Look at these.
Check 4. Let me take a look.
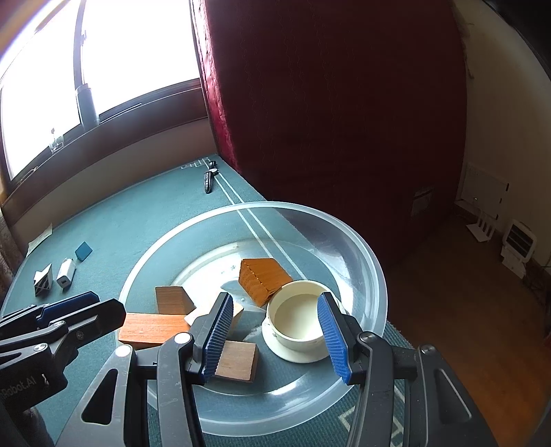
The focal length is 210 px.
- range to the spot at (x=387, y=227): 82.6 centimeters
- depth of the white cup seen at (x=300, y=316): 14.9 centimeters
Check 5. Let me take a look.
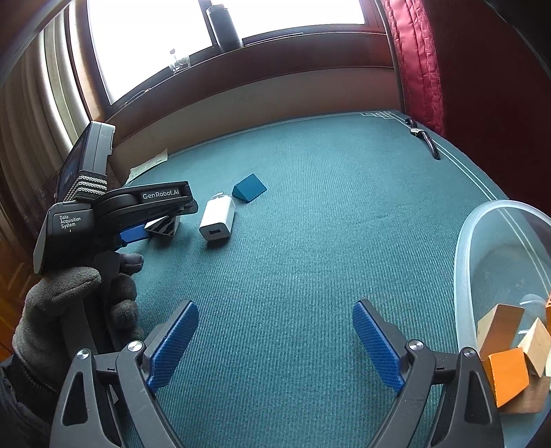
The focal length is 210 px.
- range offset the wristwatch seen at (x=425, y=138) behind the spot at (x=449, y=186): 6.3 centimeters
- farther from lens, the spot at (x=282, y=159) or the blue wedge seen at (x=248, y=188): the spot at (x=282, y=159)
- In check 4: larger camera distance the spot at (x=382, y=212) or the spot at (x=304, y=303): the spot at (x=382, y=212)
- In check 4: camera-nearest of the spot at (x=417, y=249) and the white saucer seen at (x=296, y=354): the white saucer seen at (x=296, y=354)
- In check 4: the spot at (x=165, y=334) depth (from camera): 12.7 centimeters
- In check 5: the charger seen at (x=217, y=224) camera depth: 19.6 centimeters
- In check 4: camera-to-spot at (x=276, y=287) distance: 14.7 centimeters
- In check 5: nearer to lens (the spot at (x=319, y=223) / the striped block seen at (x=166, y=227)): the spot at (x=319, y=223)
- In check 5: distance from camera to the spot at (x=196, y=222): 24.2 centimeters
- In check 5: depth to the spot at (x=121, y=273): 13.1 centimeters
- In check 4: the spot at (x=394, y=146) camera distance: 62.3 centimeters
